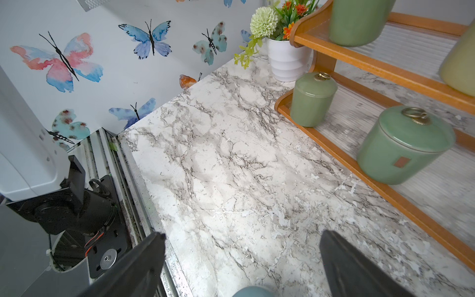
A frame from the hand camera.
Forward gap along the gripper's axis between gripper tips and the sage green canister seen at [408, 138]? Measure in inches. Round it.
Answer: 5 in along the approach axis.
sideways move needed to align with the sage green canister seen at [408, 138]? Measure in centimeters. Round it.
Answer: Estimate: 21 cm to the right.
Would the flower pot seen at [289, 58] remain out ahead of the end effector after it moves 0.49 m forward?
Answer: nope
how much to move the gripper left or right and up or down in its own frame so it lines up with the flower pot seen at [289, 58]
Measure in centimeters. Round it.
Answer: You'd move 11 cm to the right and 9 cm up.
